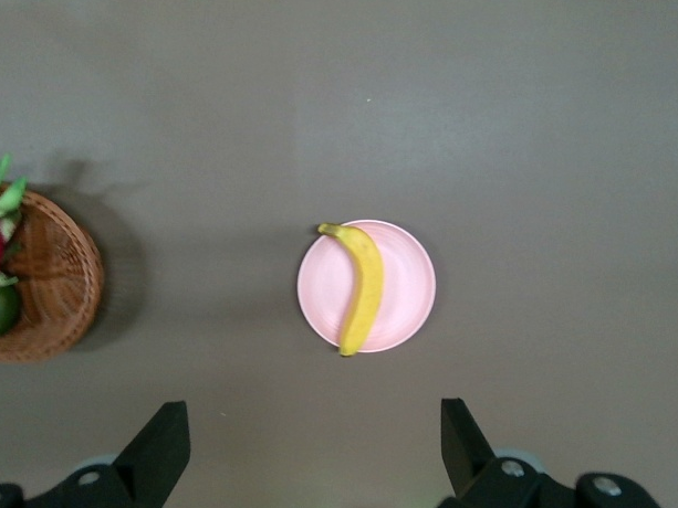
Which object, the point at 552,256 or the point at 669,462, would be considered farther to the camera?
the point at 669,462

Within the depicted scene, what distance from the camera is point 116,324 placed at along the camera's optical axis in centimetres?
64.9

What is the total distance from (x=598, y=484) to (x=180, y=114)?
625 millimetres

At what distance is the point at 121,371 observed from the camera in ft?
2.174

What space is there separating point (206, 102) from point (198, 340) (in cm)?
35.0

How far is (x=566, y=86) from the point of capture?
584 mm

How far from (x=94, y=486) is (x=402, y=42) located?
0.605m

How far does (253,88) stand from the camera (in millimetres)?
589

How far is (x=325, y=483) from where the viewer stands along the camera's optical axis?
0.691 metres

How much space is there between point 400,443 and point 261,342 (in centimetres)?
27.4

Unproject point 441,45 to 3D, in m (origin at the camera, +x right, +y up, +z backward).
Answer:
(0.140, 0.284, -0.577)

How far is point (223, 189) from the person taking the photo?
0.614 metres

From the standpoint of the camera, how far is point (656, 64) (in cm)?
57.7

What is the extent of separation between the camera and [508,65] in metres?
0.580

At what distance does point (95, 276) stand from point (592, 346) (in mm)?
725

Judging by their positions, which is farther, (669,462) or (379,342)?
(669,462)

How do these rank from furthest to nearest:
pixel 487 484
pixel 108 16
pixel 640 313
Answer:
1. pixel 640 313
2. pixel 108 16
3. pixel 487 484

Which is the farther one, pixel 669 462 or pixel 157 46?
pixel 669 462

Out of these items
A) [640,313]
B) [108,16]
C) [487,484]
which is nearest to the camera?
[487,484]

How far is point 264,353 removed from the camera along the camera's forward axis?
65.6cm

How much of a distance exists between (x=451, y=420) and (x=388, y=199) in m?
0.501

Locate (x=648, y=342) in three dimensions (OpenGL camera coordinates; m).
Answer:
(0.475, -0.137, -0.646)

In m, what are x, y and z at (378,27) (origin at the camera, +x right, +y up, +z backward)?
(0.054, 0.308, -0.574)
